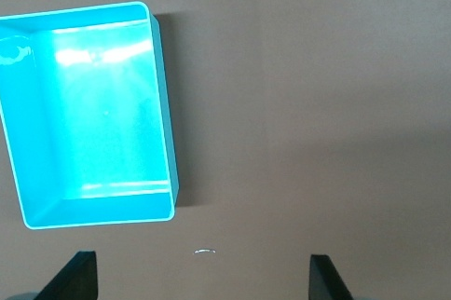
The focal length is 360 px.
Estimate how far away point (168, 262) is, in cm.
67.8
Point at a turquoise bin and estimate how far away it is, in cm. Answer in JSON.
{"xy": [79, 75], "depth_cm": 61.6}
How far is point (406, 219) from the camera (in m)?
0.645
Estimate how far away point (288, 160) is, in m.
0.631
